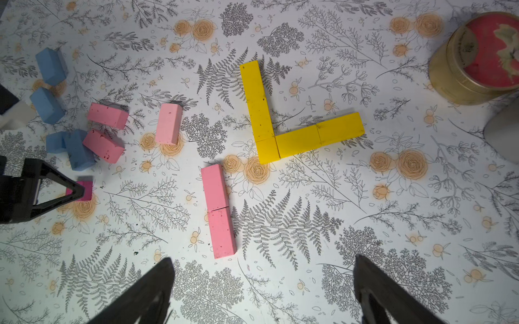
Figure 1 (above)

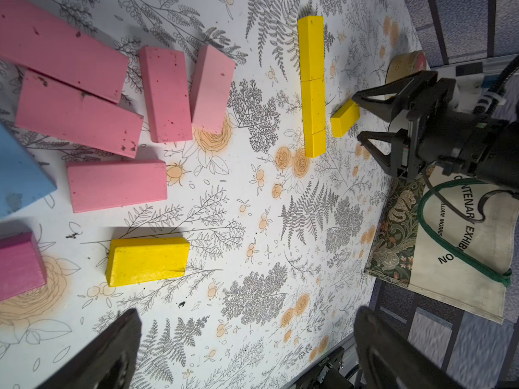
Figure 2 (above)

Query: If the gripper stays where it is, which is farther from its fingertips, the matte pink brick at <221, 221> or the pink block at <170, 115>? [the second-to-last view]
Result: pink block
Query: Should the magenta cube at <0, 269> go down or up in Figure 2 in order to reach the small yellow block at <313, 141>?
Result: up
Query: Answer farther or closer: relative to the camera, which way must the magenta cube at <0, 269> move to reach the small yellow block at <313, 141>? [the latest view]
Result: farther
